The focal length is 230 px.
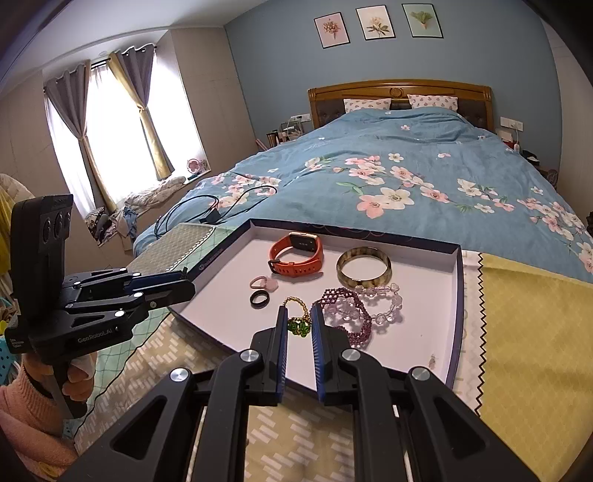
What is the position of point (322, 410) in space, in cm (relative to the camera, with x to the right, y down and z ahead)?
(1.9, 11.6, 14.4)

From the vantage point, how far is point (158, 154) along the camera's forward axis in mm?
1957

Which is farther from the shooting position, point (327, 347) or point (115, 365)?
point (115, 365)

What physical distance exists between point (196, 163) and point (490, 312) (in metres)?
2.710

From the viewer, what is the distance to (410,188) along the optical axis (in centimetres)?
53.3

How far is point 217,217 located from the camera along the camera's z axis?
0.740 metres

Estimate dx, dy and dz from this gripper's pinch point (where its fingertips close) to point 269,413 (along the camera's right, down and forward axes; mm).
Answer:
(-23, 88, 19)

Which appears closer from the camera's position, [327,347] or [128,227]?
[327,347]

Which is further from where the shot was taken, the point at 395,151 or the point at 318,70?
the point at 318,70

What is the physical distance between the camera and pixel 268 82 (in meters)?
2.091

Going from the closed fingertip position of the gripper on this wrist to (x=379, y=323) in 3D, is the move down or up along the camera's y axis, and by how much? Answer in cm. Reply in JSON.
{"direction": "down", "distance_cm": 2.4}

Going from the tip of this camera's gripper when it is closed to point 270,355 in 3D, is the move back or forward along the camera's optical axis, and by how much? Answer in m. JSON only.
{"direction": "back", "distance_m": 0.051}

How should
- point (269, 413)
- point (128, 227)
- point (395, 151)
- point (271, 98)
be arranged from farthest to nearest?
1. point (271, 98)
2. point (128, 227)
3. point (395, 151)
4. point (269, 413)

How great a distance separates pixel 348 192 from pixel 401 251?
0.317 metres

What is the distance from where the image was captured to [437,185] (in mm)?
572

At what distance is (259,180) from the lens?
3.179 ft

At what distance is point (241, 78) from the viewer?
2168 mm

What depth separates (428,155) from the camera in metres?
0.795

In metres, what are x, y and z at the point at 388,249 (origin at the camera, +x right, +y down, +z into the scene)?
(0.106, -0.008, 0.252)

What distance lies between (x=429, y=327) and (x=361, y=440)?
0.171 metres

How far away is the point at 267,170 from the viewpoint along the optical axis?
1.072 metres

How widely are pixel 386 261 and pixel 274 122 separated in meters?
2.755

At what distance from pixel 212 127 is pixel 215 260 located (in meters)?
2.485

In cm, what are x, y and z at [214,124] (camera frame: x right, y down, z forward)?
(-94.6, -150.7, 214.4)

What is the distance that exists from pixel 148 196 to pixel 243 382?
7.574 ft

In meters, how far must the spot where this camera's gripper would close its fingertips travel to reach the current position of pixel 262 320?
0.109

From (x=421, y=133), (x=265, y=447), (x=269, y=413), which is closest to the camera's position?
(x=265, y=447)
